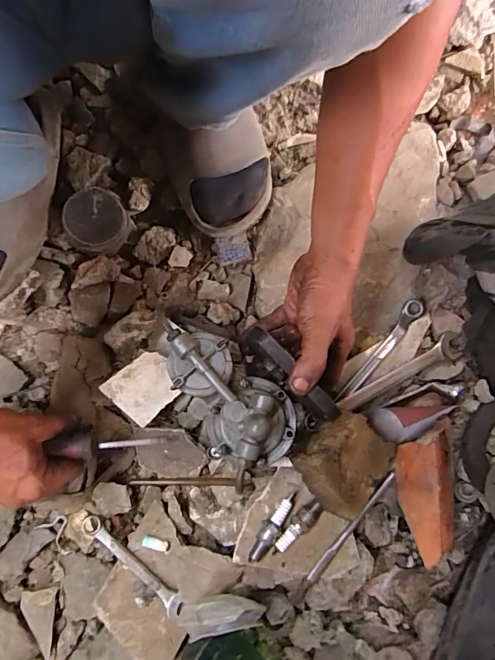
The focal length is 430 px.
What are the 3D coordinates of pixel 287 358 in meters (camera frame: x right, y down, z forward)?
(0.035, 0.025, 0.380)

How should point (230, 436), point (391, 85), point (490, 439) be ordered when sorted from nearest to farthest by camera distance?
1. point (391, 85)
2. point (230, 436)
3. point (490, 439)

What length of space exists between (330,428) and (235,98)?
0.302 m

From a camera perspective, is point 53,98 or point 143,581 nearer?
point 143,581

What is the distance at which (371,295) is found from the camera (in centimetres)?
50.6

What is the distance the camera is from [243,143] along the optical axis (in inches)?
19.37

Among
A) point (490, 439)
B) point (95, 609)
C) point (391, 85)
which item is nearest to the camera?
point (391, 85)

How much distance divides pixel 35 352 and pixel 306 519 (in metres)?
0.355

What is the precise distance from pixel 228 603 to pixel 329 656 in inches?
5.50

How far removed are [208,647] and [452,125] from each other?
655mm

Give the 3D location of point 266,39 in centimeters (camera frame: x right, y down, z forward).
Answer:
(0.9, -13.4, 19.9)

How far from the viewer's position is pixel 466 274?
0.521 m

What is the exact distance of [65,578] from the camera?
453 mm

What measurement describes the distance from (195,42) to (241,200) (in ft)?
0.840

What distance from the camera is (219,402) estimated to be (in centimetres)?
38.2

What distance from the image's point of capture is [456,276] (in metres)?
0.518

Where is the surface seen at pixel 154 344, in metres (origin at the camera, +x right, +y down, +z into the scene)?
(-0.104, 0.016, 0.487)

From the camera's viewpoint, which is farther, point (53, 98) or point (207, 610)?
point (53, 98)

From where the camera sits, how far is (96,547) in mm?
460

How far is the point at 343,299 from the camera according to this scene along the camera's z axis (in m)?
0.387

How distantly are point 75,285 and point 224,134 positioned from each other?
0.240 m

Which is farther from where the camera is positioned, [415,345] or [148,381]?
[415,345]

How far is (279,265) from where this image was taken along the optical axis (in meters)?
0.504
